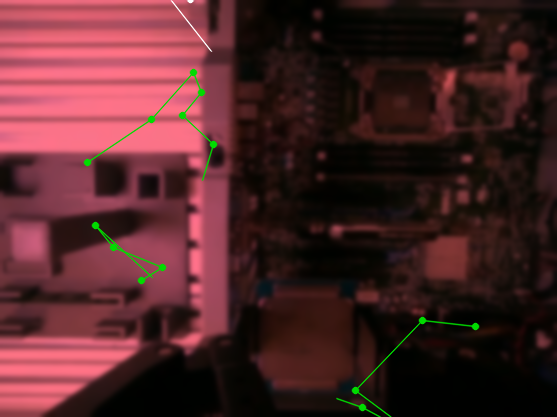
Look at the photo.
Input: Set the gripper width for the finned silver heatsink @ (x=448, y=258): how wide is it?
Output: ~4.6cm
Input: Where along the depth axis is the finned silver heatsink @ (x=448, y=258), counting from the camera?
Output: ~35.3cm
